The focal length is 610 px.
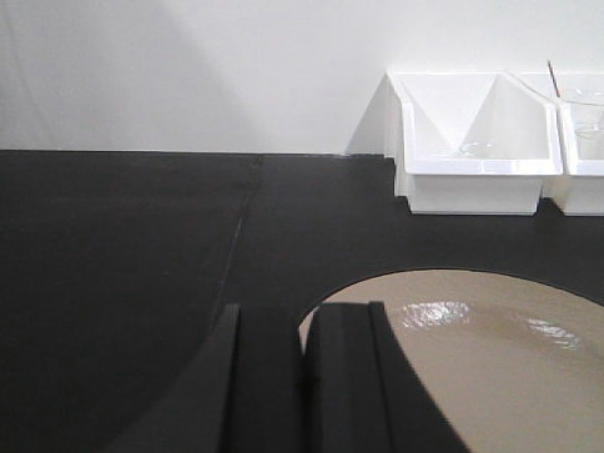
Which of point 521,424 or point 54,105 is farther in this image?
point 54,105

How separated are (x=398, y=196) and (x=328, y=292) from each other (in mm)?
224

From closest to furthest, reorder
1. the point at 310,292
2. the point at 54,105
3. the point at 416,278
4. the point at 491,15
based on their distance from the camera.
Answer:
the point at 416,278 < the point at 310,292 < the point at 491,15 < the point at 54,105

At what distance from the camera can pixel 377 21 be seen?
0.77m

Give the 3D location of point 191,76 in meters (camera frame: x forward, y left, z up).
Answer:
(0.809, 0.147, 0.199)

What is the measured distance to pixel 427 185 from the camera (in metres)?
0.63

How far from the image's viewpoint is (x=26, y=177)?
75.9cm

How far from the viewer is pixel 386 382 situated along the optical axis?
0.303 feet

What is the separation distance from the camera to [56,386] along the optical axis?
0.41 metres

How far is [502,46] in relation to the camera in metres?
0.78

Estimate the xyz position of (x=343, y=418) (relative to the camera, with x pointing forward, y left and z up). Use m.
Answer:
(0.084, -0.006, -0.026)

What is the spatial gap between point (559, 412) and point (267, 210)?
1.270ft

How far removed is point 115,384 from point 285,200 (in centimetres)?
32.8

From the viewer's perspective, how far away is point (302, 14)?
77.2 cm

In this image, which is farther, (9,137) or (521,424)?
(9,137)

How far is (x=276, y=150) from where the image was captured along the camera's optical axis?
847 millimetres

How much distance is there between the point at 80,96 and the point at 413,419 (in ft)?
2.71

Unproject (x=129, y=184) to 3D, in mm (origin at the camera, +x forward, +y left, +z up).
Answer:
(739, 207, 51)

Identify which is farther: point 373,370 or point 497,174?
point 497,174

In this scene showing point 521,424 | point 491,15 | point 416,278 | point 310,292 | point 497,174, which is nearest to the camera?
point 521,424

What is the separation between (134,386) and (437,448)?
1.184 ft

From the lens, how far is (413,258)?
1.849 feet

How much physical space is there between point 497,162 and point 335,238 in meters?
0.18
